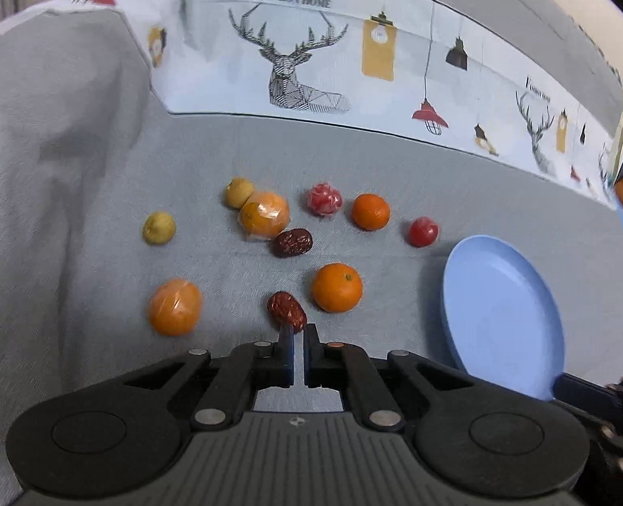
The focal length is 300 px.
Q1. how far the spot at pixel (374, 265) from the orange at (337, 287)
No need to be exact. Answer in a sentence.
A1. The spot at pixel (374, 265) and the orange at (337, 287) are 7 centimetres apart.

Q2. Depth ordering question: the wrapped red fruit at (324, 199) in front of the orange at (337, 287) relative to the camera?
A2. No

Q3. camera to the spot at pixel (331, 354) distance pls
No need to be exact. Answer in a sentence.
A3. Relative to the camera, the spot at pixel (331, 354) sits at a depth of 10 centimetres.

Q4. What's nearer the camera in this picture, the spot at pixel (543, 354) or the dark red date at (286, 309)? Answer in a sentence.
A4. Between the dark red date at (286, 309) and the spot at pixel (543, 354), the nearer to the camera turns out to be the dark red date at (286, 309).

